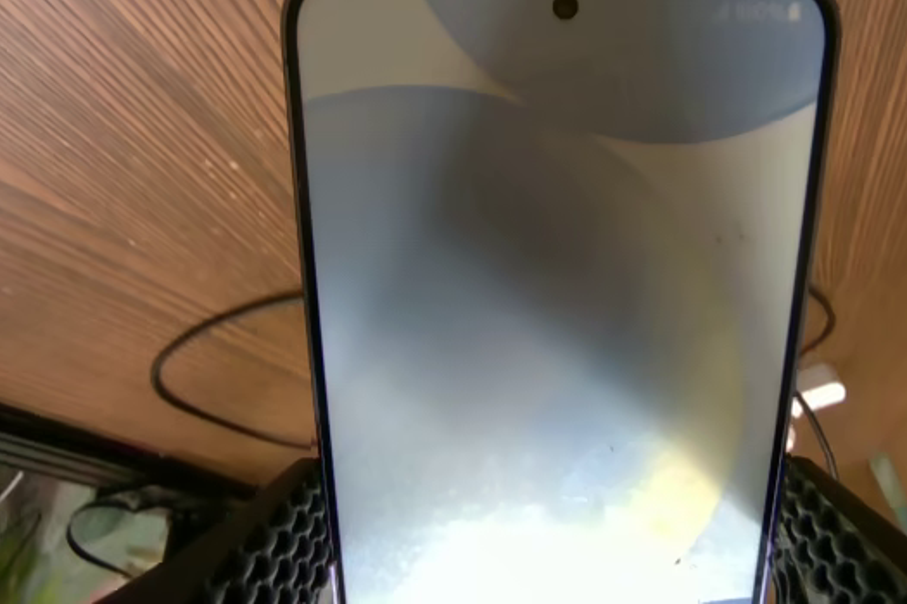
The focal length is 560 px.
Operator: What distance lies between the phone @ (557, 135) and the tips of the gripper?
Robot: 6.0 cm away.
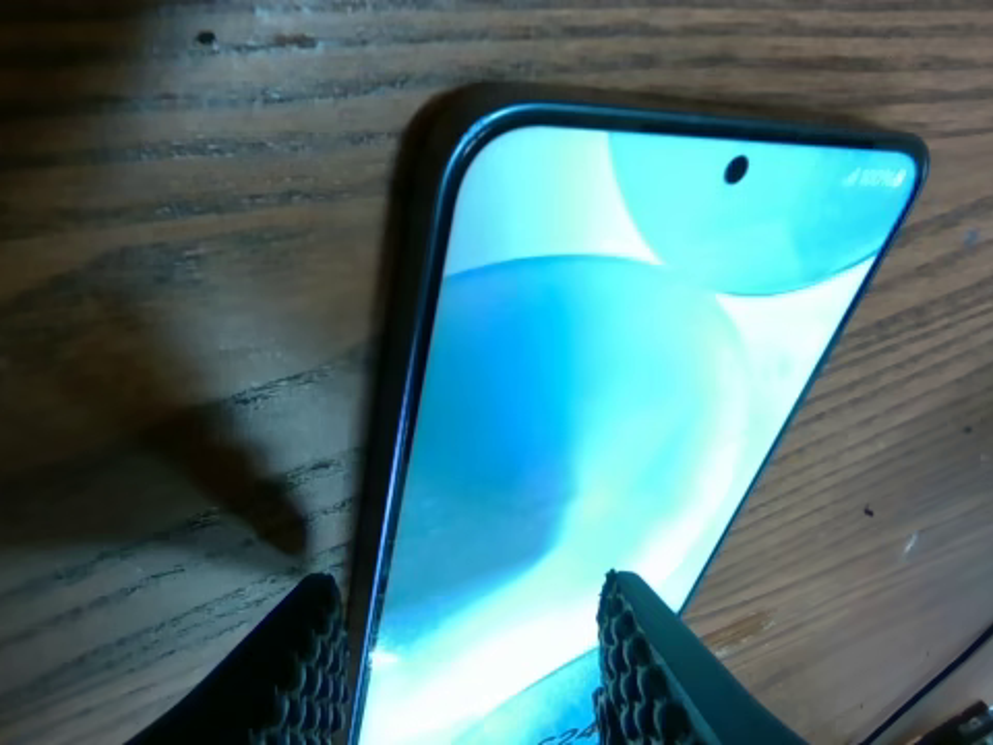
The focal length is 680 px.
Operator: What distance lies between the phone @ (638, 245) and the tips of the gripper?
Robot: 5.6 cm away.
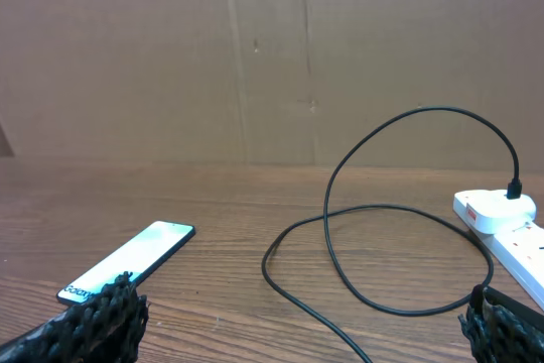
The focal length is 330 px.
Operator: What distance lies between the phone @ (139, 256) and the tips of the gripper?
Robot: 39.0 cm away.
